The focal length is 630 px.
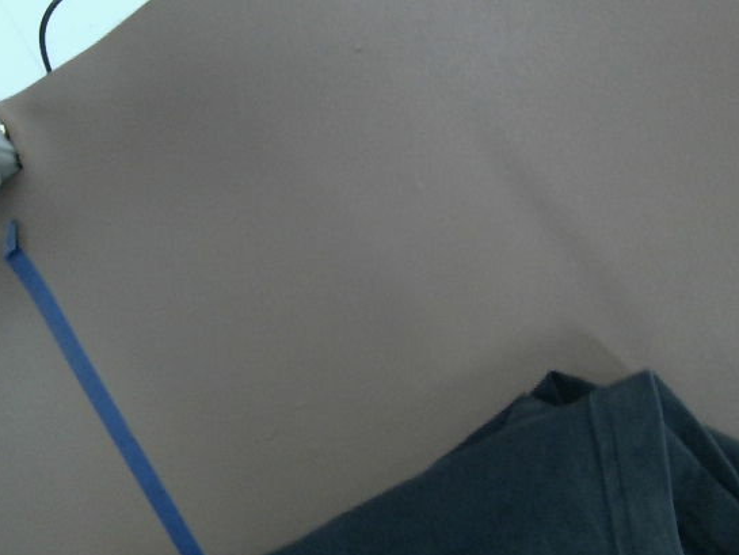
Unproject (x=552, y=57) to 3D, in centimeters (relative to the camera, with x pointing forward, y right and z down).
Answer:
(25.2, 7.4, -8.9)

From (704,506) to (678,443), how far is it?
0.92 inches

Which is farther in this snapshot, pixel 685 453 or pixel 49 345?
pixel 49 345

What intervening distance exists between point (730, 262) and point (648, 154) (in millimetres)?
52

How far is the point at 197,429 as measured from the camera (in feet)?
0.93

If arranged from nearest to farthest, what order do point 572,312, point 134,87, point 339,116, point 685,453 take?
point 685,453, point 572,312, point 339,116, point 134,87

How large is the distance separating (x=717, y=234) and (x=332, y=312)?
0.512ft

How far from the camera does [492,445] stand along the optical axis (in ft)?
0.78

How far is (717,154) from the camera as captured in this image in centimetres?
23.8

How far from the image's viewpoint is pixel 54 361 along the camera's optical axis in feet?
0.98

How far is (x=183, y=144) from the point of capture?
0.29m

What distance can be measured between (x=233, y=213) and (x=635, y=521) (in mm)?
201

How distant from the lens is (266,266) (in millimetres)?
277

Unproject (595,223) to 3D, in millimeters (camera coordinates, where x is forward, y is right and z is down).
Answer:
(246, 90, -22)

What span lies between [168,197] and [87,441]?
0.392 feet

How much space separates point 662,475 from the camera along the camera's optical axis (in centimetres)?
22.0

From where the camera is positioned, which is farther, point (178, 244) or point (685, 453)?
point (178, 244)

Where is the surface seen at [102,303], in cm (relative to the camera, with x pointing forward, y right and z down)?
(29.4, -12.4, 1.2)

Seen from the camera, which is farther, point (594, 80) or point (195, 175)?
point (195, 175)

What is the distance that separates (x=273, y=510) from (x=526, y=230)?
0.16 metres

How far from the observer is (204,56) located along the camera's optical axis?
0.28m

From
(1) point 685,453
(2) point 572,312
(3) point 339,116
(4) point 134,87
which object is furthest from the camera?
(4) point 134,87

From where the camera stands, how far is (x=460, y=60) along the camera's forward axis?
260 millimetres
